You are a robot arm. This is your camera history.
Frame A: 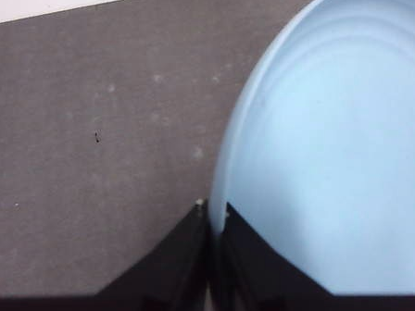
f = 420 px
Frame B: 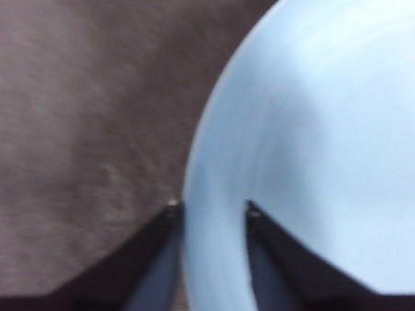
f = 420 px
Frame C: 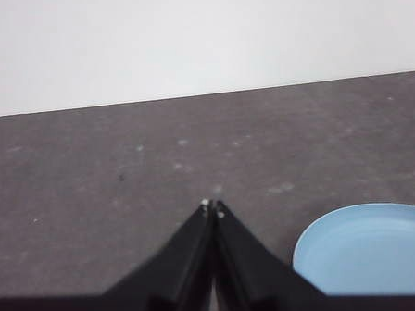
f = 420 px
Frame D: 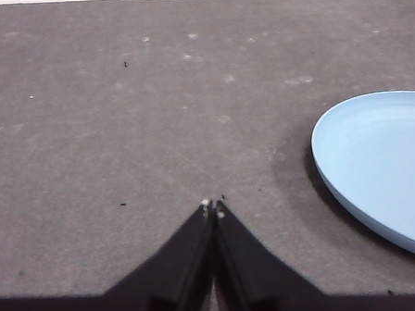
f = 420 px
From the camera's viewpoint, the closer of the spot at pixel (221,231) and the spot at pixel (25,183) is the spot at pixel (221,231).
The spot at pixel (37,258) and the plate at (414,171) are twenty-eight centimetres apart.
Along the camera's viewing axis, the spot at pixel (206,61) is fifty-two centimetres out.
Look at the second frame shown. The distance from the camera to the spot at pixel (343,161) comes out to seventeen centimetres.
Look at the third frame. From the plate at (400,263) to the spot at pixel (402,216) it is six centimetres.
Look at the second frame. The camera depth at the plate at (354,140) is seventeen centimetres.
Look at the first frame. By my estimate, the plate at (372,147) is nineteen centimetres from the camera.
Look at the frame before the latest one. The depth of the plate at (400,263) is forty centimetres.
